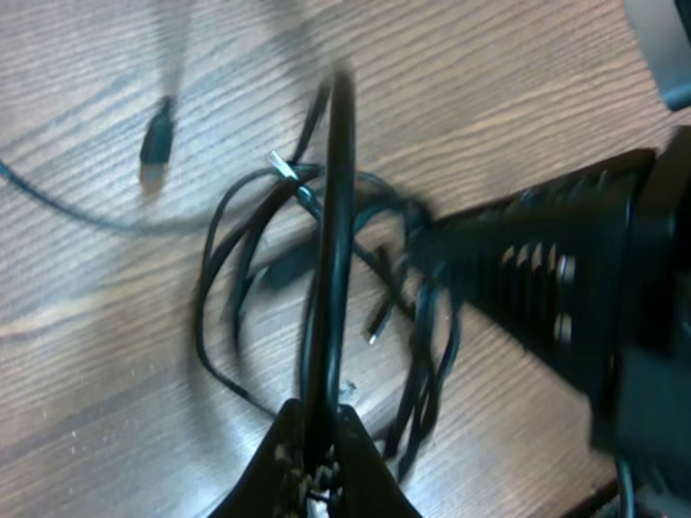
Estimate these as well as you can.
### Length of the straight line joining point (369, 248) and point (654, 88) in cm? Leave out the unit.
33.2

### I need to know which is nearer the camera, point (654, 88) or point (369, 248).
point (369, 248)

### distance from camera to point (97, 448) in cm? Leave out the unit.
30.8

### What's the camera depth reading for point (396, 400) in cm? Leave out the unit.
38.1

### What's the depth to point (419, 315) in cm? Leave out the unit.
38.4

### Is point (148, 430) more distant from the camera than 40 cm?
no

